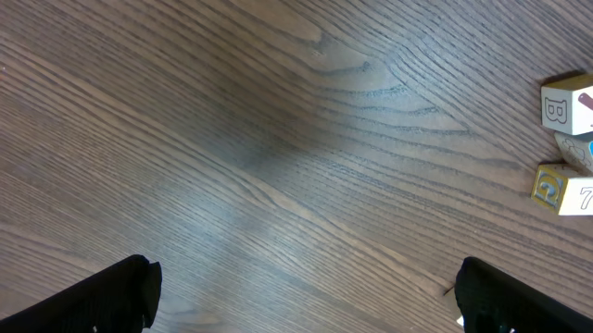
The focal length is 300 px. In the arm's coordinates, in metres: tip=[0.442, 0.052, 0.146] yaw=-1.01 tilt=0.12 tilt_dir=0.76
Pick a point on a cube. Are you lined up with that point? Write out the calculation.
Cube: at (567, 95)
Where the gripper would land: (301, 145)
Offset right in the picture ≈ 0.172 m
Offset up in the picture ≈ 0.044 m
Picture right, in the arm's axes = (cos(yaw), sin(yaw)) = (cos(-1.01), sin(-1.01)) = (0.532, -0.847)
Picture up, in the arm's axes = (-sin(yaw), cos(yaw)) = (0.847, 0.532)
Move = offset right × picture right + offset up × picture up = 0.172 × (0.532, -0.847) + 0.044 × (0.847, 0.532) = (0.129, -0.122) m
Goal = tip + move = (0.442, 0.052) + (0.129, -0.122) = (0.571, -0.070) m
Distance to move = √(0.129² + (-0.122)²) = 0.178 m
Lined up (within 0.02 m)? 0.178 ≥ 0.02, so no
